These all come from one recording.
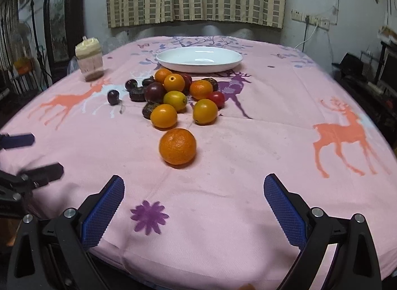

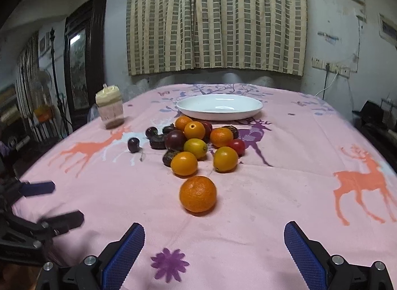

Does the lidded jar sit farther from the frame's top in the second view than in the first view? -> Yes.
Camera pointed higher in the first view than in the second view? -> No.
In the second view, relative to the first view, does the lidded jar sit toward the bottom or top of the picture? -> Bottom.
